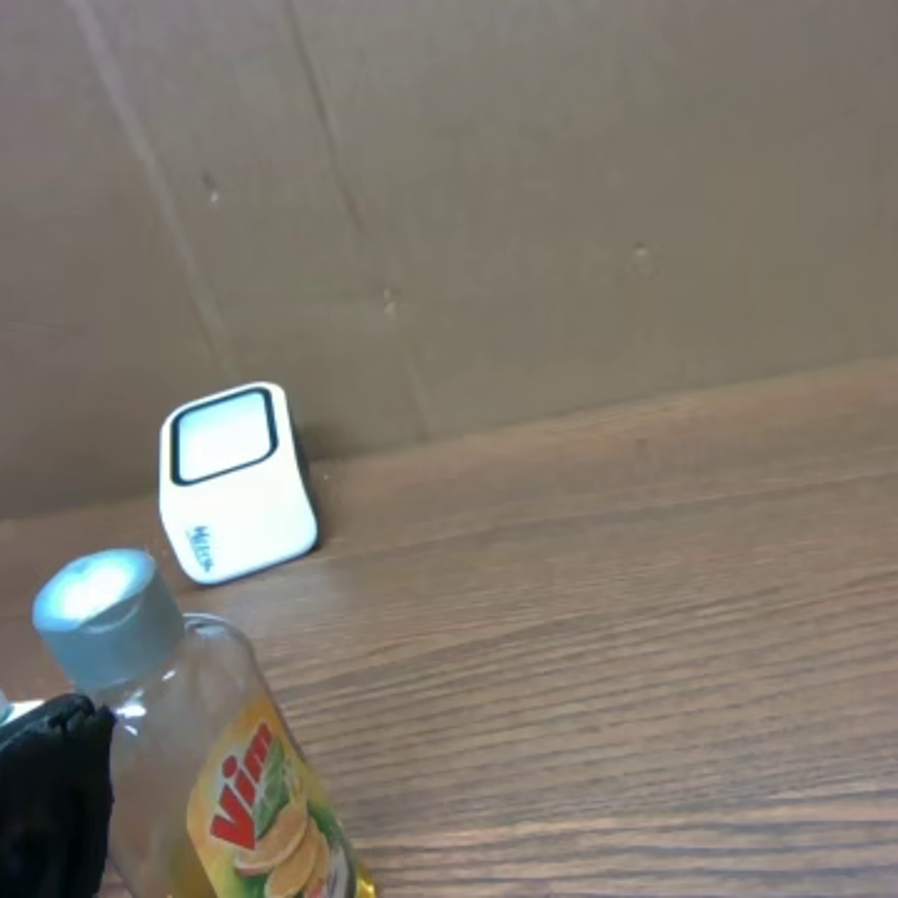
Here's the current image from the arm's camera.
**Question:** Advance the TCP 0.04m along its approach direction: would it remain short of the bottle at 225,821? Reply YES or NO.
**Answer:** YES

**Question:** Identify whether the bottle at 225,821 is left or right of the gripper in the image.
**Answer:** left

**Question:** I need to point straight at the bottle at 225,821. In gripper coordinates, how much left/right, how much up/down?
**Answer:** 0.086m to the left and 0.115m down

